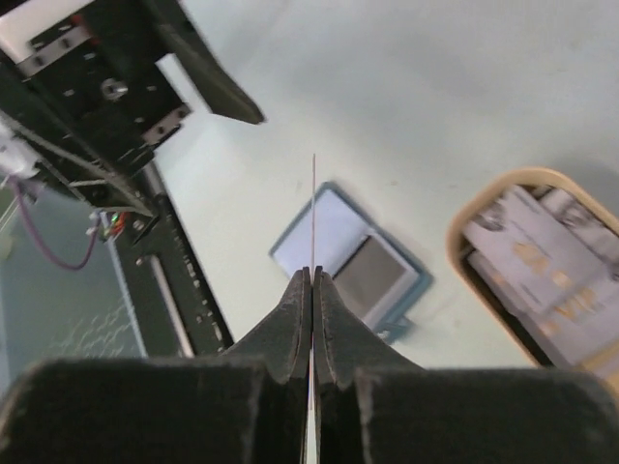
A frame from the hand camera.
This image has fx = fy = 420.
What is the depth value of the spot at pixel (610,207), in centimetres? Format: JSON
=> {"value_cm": 29.9}
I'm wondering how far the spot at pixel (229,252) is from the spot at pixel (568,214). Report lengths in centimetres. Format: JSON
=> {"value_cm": 36.0}
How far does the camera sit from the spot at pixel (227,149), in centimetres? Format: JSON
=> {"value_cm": 56.4}
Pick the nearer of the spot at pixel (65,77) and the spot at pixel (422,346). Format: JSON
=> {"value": "spot at pixel (65,77)"}
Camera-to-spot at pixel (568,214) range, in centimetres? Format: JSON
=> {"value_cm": 29.4}
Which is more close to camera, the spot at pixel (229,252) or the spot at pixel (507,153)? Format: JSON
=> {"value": "spot at pixel (507,153)"}
